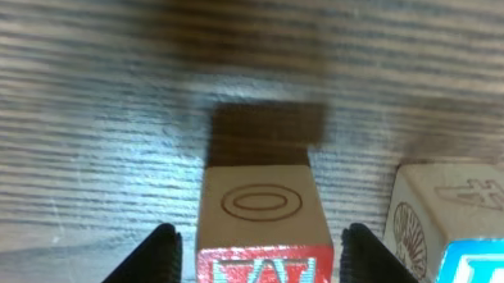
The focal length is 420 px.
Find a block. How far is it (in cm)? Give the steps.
Location: (263, 234)
Edges: (196, 248), (332, 246)
Apparent size = sqrt((332 - 196)^2 + (248 - 246)^2) = 136 px
Physical size: about 2.9 cm
Distance = focal length * physical size / apparent size = 420 * 2.9 / 136 = 9.0 cm
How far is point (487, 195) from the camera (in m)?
0.105
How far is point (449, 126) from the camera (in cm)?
11.3
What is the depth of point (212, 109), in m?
0.107
